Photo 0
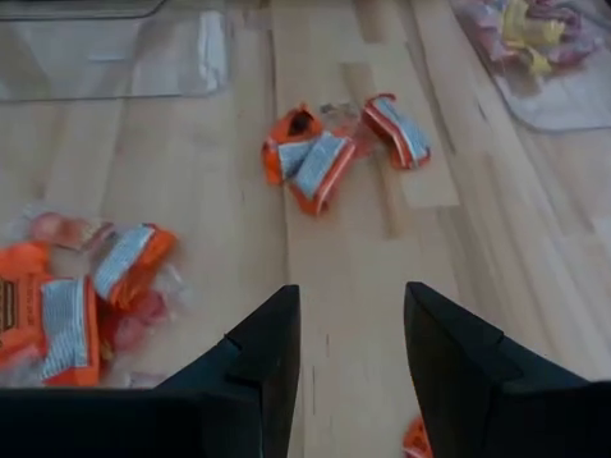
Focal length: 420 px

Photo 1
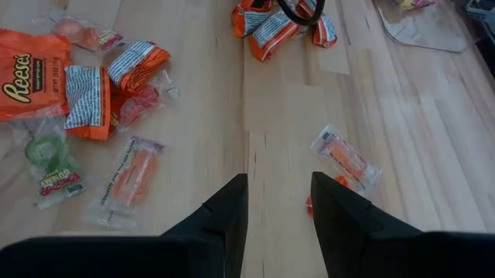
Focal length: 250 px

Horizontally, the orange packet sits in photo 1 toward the left.
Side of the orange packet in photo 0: left.
